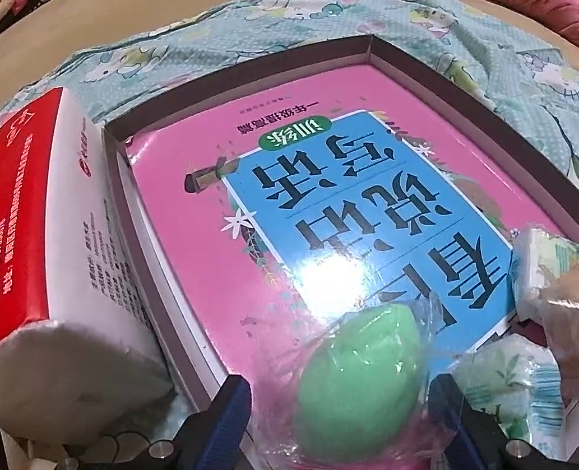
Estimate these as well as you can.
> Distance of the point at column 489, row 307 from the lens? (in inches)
It's about 5.8 in away.
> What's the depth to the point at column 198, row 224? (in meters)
Looks like 0.183 m.
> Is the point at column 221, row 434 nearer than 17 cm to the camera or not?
yes
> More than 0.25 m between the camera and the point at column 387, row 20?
yes
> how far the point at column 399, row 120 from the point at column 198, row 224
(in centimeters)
Estimated: 15.3 cm.
